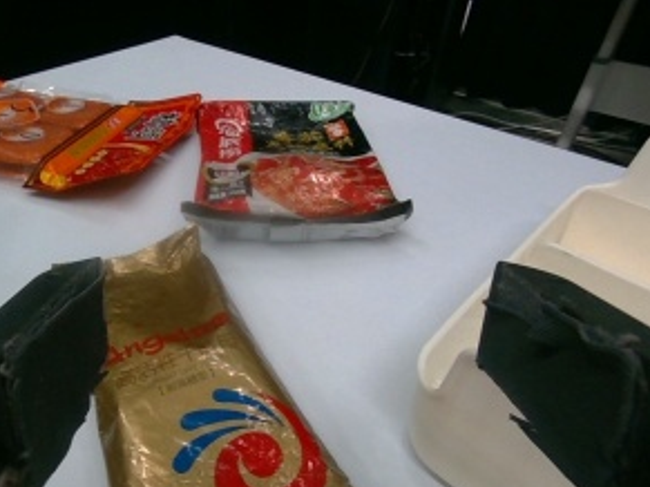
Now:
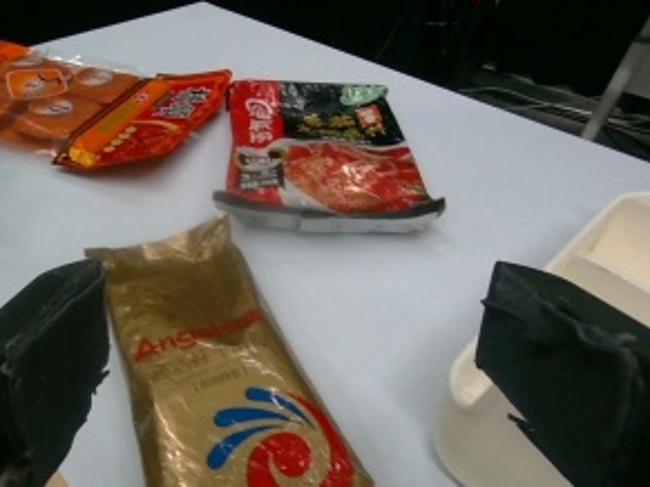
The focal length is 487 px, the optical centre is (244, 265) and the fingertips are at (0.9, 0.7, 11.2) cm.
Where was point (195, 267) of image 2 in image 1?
[164, 278]
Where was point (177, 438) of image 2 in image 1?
[142, 444]
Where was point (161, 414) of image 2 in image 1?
[126, 420]
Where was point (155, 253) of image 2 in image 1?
[124, 266]
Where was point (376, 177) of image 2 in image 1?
[343, 183]
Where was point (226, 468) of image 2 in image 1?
[194, 471]
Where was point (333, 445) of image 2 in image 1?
[305, 443]
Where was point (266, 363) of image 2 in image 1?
[234, 364]
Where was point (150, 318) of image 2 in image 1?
[116, 326]
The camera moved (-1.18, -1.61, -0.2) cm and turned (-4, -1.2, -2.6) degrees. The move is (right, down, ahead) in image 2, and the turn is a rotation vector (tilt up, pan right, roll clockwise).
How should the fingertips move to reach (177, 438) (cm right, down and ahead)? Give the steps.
Match in image 1: (142, 444)
Lens distortion: small
Corrected for the turn = (142, 444) rotated by (4, 1.2, 2.6) degrees = (148, 401)
Parallax in y = 401 - 438 = -37 px
Pixels from centre = 401 - 265 = 136 px
Depth = (focal length * move down - pixels from centre * move ahead) / parallax = (487 * (-1.61) - 136 * (-0.2)) / (-37) = (-784.07 - (-27.2)) / (-37) = -756.87 / (-37) = 20.5 cm
Right of the camera = (x - centre x) * depth / focal length = (177 - 244) * 20.5 / 487 = -2.8 cm
Down from the camera = (y - centre y) * depth / focal length = (438 - 265) * 20.5 / 487 = 7.3 cm
Offset = (right, down, depth) - fingertips = (-2.8, 7.3, 20.5) - (0.9, 0.7, 11.2) = (-3.7, 6.6, 9.3) cm
Between the fingers? no
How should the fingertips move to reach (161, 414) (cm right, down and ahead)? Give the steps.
Match in image 1: (126, 420)
Lens distortion: small
Corrected for the turn = (126, 420) rotated by (4, 1.2, 2.6) degrees = (133, 378)
Parallax in y = 378 - 414 = -36 px
Pixels from centre = 378 - 265 = 113 px
Depth = (focal length * move down - pixels from centre * move ahead) / parallax = (487 * (-1.61) - 113 * (-0.2)) / (-36) = (-784.07 - (-22.6)) / (-36) = -761.47 / (-36) = 21.2 cm
Right of the camera = (x - centre x) * depth / focal length = (161 - 244) * 21.2 / 487 = -3.6 cm
Down from the camera = (y - centre y) * depth / focal length = (414 - 265) * 21.2 / 487 = 6.5 cm
Offset = (right, down, depth) - fingertips = (-3.6, 6.5, 21.2) - (0.9, 0.7, 11.2) = (-4.5, 5.8, 10.0) cm
Between the fingers? no
